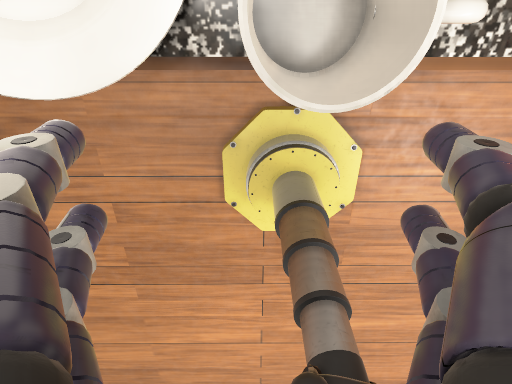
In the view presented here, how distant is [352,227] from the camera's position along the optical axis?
1.449m

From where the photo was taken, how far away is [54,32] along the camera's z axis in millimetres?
208

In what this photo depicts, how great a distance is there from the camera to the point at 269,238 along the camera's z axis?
1480 mm

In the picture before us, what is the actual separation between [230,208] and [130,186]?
45.0 cm

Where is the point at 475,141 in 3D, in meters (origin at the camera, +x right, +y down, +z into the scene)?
(0.108, -0.025, 0.149)

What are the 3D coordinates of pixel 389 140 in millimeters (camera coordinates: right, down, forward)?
(543, -209, 1231)

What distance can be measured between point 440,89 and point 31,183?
1.333 m

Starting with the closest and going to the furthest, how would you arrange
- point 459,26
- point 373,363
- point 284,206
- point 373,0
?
point 373,0 < point 459,26 < point 284,206 < point 373,363

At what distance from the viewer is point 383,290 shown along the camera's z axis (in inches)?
65.57

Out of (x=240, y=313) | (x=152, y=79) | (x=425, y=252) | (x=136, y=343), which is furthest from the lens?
(x=136, y=343)

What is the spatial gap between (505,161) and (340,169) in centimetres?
114.7

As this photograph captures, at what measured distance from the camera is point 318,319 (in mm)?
613

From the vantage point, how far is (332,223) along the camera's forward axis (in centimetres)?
143.7

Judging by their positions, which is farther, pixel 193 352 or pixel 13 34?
pixel 193 352

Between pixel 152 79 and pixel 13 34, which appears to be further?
pixel 152 79

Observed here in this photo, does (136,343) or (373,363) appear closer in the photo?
(136,343)

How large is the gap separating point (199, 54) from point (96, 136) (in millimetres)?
1161

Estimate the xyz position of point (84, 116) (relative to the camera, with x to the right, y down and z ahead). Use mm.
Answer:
(-665, -293, 1175)

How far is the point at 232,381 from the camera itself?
82.96 inches

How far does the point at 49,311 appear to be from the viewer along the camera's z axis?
0.068 metres

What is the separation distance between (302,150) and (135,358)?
1.787m

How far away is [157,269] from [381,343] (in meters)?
1.449

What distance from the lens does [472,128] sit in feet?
3.964
